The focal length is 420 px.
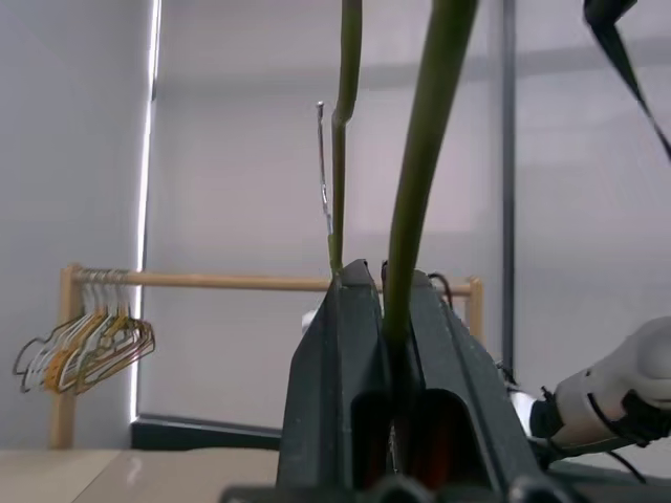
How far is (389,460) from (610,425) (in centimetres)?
36.5

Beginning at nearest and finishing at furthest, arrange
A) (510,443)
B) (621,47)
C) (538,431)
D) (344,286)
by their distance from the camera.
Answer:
(510,443), (344,286), (621,47), (538,431)

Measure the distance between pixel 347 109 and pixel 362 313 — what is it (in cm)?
5.6

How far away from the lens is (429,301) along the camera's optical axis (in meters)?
0.075

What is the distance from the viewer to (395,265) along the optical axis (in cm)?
6.6

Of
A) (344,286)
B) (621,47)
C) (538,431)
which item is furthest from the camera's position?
(538,431)

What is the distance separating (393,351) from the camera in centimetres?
6.9

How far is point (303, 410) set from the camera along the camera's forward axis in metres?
0.061

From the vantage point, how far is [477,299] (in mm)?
679

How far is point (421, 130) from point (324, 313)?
37 millimetres

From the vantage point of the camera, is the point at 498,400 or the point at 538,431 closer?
the point at 498,400

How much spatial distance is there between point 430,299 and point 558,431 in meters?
0.396

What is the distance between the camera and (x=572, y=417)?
0.369 metres

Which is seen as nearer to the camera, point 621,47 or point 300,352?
point 300,352

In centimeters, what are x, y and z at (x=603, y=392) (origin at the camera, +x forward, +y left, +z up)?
(34.2, -22.3, -11.7)

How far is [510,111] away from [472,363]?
127.3 centimetres

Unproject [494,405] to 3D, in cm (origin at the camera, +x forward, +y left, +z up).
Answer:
(6.2, -2.4, -2.3)

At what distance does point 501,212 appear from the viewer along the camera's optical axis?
117.8 cm

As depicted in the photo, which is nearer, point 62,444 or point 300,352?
point 300,352

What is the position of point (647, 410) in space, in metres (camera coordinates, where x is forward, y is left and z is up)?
(0.311, -0.237, -0.121)

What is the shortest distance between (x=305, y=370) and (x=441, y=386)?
0.069 feet

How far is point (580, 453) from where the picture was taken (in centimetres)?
38.3

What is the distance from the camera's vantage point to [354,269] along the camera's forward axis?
90 mm
